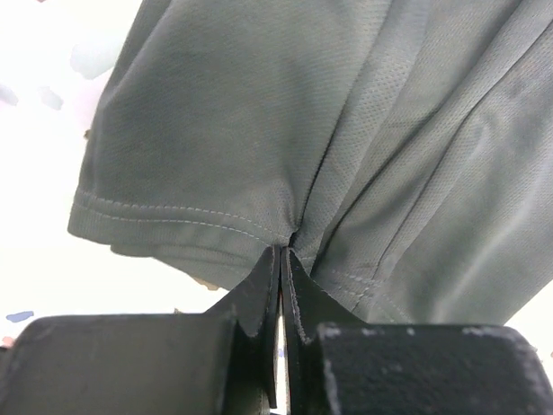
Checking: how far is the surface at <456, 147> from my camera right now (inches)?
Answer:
5.9 in
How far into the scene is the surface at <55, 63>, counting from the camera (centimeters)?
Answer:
13.9 cm
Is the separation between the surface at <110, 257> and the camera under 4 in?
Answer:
nope
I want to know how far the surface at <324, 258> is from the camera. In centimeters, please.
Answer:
15.8 cm
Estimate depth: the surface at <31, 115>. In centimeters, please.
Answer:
14.6 cm
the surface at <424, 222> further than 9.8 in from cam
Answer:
nope
